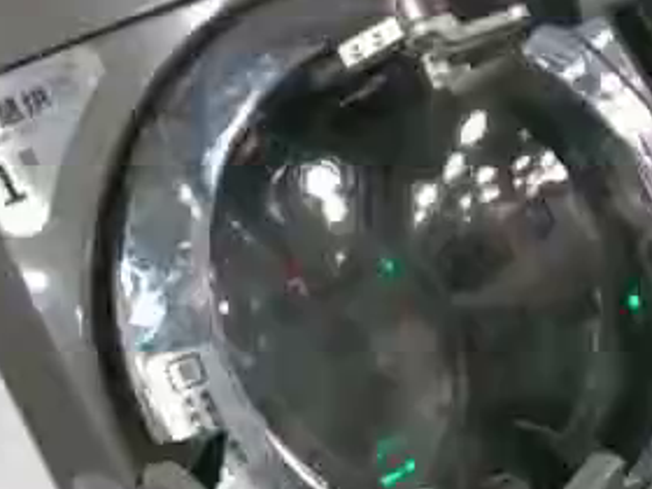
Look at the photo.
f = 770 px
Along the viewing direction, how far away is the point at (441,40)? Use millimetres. Looking through the camera, the point at (441,40) is about 338 millimetres away.
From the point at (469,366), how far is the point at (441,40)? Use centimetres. The real-world distance between the point at (469,366) and the point at (441,40) is approximately 40.2 centimetres.
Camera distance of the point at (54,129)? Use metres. The depth of the point at (54,129) is 0.602 metres.
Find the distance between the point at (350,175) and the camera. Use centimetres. From where the picture was taken, the point at (350,175) is about 69.1 centimetres away.
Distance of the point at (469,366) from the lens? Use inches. Along the camera's viewing axis, the point at (469,366) is 26.8 inches out.
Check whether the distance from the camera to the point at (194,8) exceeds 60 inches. No
